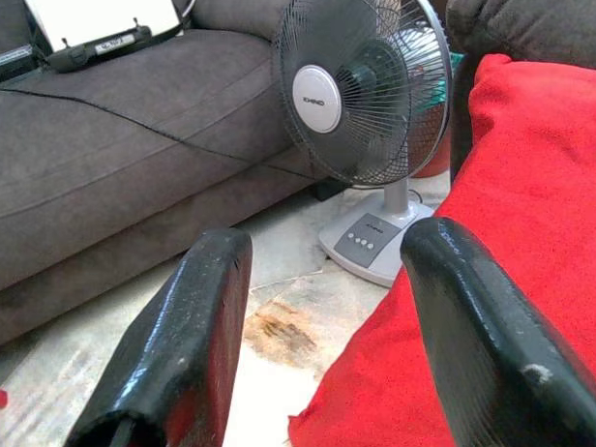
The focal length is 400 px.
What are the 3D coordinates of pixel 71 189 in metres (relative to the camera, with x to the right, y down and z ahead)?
(-0.365, -0.055, 0.633)

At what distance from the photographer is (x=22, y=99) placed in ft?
2.208

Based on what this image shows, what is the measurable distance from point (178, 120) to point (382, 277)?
471 mm

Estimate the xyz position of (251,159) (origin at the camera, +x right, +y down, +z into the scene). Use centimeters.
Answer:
(-9.4, -12.8, 78.7)

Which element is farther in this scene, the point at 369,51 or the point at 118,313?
the point at 118,313

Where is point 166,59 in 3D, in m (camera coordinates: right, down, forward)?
(-0.246, -0.308, 0.735)

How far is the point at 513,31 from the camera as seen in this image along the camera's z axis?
1.140 feet

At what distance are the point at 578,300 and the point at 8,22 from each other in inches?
44.66

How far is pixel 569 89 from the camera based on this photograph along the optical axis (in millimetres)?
297

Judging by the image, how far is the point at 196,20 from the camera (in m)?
1.006

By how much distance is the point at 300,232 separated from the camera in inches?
37.27

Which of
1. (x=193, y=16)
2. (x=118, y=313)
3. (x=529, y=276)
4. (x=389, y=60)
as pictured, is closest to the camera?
(x=529, y=276)

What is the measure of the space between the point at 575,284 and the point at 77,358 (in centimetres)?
82.8

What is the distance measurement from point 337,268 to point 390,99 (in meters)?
0.399

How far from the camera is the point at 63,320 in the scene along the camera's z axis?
850 millimetres

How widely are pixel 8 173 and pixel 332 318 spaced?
0.587m

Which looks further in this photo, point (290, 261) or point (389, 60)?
point (290, 261)

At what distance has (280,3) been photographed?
0.707m

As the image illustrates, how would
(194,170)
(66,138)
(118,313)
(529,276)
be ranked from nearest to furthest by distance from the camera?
1. (529,276)
2. (66,138)
3. (194,170)
4. (118,313)

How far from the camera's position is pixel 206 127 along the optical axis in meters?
0.703

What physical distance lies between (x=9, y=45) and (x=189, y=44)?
0.431m

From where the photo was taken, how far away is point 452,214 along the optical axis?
34.7 cm

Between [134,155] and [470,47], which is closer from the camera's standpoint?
[470,47]
